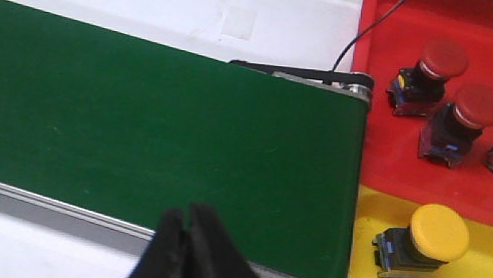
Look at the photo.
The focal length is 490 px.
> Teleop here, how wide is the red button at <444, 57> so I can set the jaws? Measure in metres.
0.034
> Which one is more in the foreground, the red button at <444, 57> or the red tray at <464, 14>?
red button
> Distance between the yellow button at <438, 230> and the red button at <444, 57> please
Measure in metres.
0.148
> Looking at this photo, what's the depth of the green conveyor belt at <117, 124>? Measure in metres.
0.355
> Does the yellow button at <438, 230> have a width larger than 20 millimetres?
Yes
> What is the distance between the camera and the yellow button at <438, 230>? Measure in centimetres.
32.2
